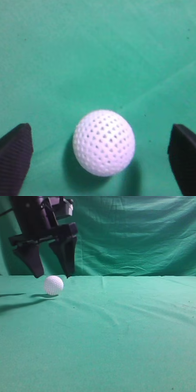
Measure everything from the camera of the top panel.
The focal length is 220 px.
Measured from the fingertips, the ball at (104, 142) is 0.3 centimetres away.
